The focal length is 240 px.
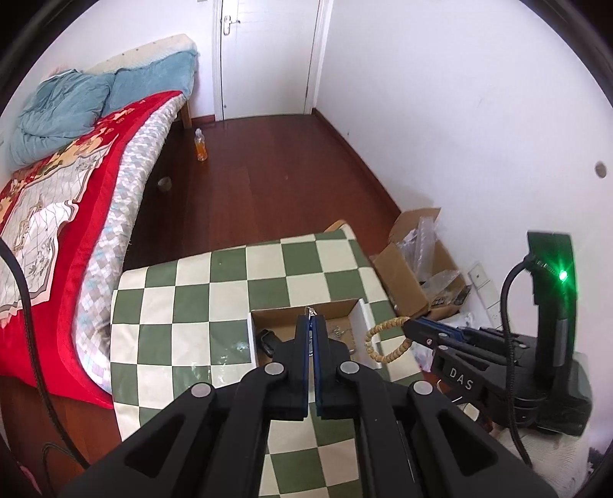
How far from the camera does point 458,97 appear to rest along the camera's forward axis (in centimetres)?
59.2

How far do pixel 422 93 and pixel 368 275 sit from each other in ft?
2.991

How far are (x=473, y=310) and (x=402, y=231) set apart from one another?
0.451m

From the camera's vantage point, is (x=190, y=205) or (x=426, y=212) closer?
(x=426, y=212)

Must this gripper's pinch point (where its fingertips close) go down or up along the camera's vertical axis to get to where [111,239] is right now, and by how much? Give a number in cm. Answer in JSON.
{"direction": "up", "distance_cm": 8.8}

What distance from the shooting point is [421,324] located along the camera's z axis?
0.185 metres

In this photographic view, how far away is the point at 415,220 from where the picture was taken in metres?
0.861

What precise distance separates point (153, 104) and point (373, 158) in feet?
4.545

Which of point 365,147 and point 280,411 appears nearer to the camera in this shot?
point 280,411

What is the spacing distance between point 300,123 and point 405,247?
5.077 ft

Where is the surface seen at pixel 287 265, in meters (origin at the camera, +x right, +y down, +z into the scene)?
(-0.040, 0.011, 0.469)

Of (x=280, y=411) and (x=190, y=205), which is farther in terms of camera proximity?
(x=190, y=205)

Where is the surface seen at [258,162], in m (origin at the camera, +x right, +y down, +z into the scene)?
(-0.318, -0.627, 1.407)

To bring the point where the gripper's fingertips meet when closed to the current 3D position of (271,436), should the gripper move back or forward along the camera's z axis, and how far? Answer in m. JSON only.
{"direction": "forward", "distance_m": 0.155}

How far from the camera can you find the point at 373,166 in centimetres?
133.1

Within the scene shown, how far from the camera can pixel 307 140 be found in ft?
5.412

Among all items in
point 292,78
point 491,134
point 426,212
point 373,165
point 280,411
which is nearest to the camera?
point 280,411

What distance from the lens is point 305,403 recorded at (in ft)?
0.220

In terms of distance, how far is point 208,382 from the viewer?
322 mm

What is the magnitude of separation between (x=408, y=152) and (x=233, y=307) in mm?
1058

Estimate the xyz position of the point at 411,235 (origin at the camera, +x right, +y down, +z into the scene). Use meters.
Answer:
(0.441, -0.102, 0.929)

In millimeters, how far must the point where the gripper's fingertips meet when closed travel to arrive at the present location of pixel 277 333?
276

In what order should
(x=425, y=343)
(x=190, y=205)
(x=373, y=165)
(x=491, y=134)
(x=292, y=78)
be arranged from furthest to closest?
(x=292, y=78)
(x=373, y=165)
(x=190, y=205)
(x=491, y=134)
(x=425, y=343)

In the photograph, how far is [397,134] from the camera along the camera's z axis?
102.7cm

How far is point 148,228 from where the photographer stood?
1.013 m

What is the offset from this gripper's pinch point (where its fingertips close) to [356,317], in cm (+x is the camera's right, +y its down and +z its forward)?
(8.2, 6.1, 24.9)

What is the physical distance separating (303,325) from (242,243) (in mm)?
969
